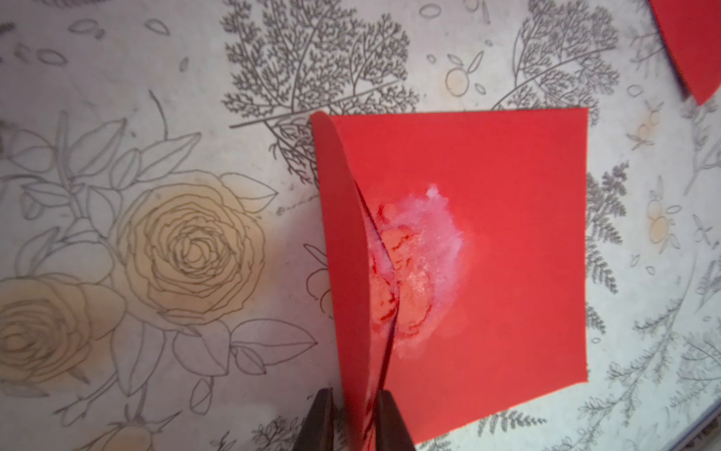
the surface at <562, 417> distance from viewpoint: 5.0 inches.
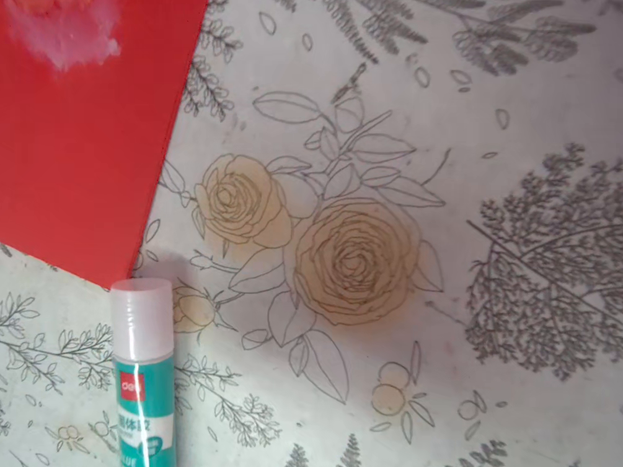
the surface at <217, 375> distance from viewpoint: 5.3 inches.
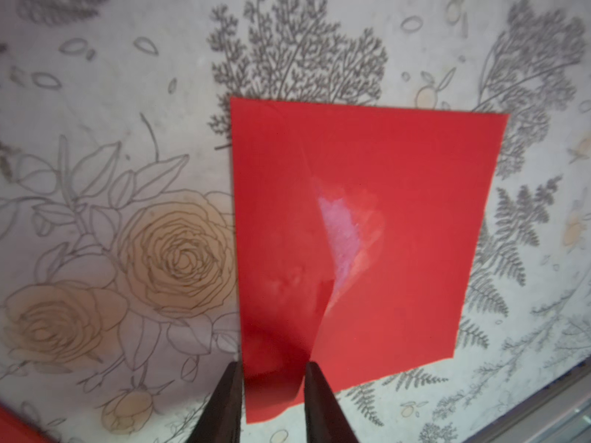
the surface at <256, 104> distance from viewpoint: 2.9 inches.
